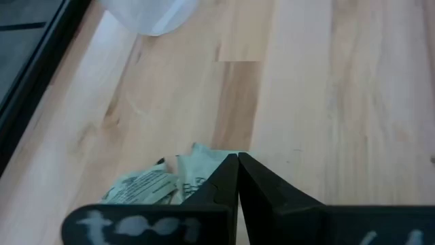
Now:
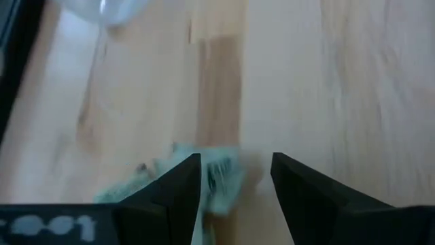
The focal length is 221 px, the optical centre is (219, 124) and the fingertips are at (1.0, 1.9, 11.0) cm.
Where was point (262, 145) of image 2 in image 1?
[269, 153]
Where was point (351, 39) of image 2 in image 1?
[351, 82]
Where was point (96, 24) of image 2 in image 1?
[135, 32]
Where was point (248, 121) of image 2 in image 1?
[259, 132]
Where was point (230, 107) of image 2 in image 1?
[245, 119]
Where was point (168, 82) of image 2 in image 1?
[193, 90]
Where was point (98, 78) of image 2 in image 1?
[130, 78]
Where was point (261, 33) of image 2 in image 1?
[278, 64]
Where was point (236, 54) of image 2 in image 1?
[255, 77]
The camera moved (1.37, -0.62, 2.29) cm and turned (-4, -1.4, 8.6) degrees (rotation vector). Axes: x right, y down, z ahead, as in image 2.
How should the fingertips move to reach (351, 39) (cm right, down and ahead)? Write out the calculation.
In image 1: (351, 82)
Lens distortion: small
Corrected for the turn = (351, 82) rotated by (4, 1.4, -8.6) degrees = (352, 45)
Parallax in y = 45 − 39 = 6 px, too small to triangulate
Depth ≈ 11.0 cm
Right of the camera = (x − centre x) × depth ÷ focal length = (351 − 219) × 11.0 ÷ 221 = 6.6 cm
Down from the camera = (y − centre y) × depth ÷ focal length = (39 − 124) × 11.0 ÷ 221 = -4.2 cm
Offset = (right, down, depth) − fingertips = (6.6, -4.2, 11.0) − (1.0, 1.9, 11.0) = (5.6, -6.1, 0.0) cm
Between the fingers? no
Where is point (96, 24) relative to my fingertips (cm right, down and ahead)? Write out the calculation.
In image 1: (135, 32)
Lens distortion: small
Corrected for the turn = (135, 32) rotated by (4, 1.4, -8.6) degrees = (125, 28)
Parallax in x = 125 − 96 = 29 px
Pixels from centre = 125 − 219 = -94 px
Depth = (focal length × move right − pixels from centre × move ahead) ÷ parallax = (221 × 1.37 − (-94) × 2.29) ÷ 29 = (302.77 − (-215.26)) ÷ 29 = 518.03 ÷ 29 = 17.9 cm
Right of the camera = (x − centre x) × depth ÷ focal length = (96 − 219) × 17.9 ÷ 221 = -10.0 cm
Down from the camera = (y − centre y) × depth ÷ focal length = (24 − 124) × 17.9 ÷ 221 = -8.1 cm
Offset = (right, down, depth) − fingertips = (-10.0, -8.1, 17.9) − (1.0, 1.9, 11.0) = (-11.0, -10.0, 6.9) cm
Between the fingers? no
